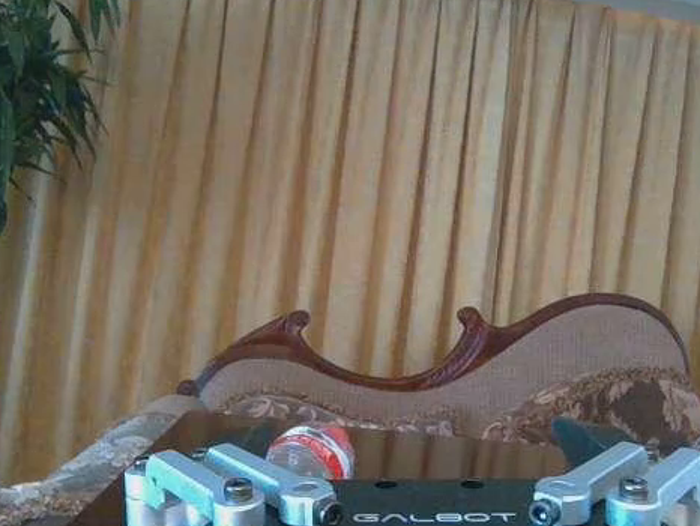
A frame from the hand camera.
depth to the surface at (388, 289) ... 2.43 metres.
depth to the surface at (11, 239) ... 2.31 metres.
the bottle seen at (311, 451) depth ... 0.41 metres.
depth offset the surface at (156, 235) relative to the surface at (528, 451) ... 1.70 metres.
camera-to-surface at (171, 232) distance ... 2.40 metres.
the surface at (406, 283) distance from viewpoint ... 2.45 metres.
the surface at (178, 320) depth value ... 2.39 metres.
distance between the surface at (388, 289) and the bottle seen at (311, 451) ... 2.04 metres.
